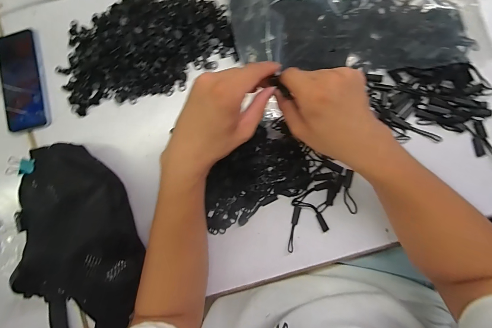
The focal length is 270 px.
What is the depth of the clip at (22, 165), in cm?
36.6
